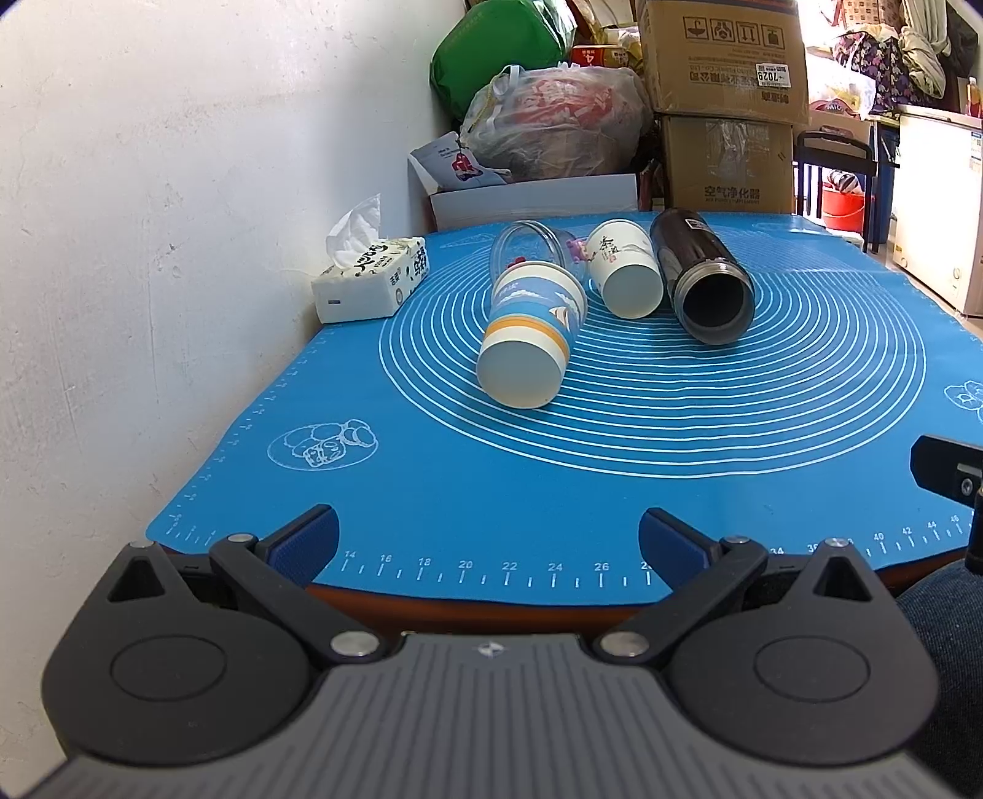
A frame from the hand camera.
(1) What is the Euclidean distance between the matt paper cup at pixel (537, 311) and the white paper cup at pixel (622, 267) (cm)? No need to be exact.
Solution: 11cm
(2) Am I right that the matt paper cup at pixel (537, 311) is wider than 2cm? Return a boolean.
Solution: true
(3) closer to camera: the matt paper cup at pixel (537, 311) or the tissue box?
Solution: the matt paper cup
